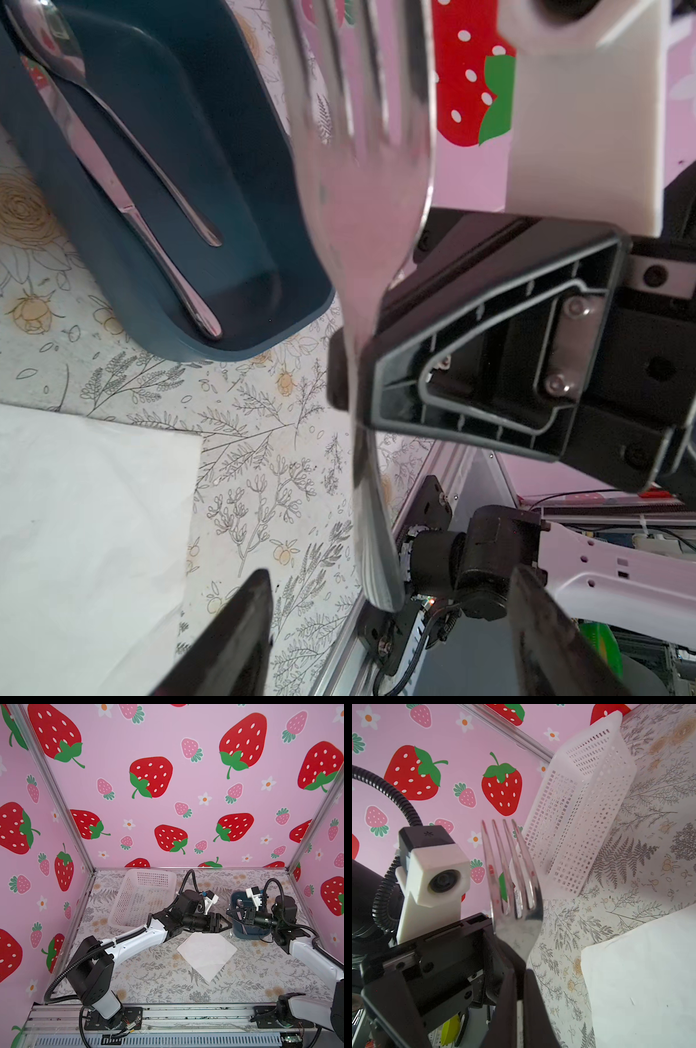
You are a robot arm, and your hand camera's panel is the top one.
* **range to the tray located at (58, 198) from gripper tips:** 25 cm
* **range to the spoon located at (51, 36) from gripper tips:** 33 cm
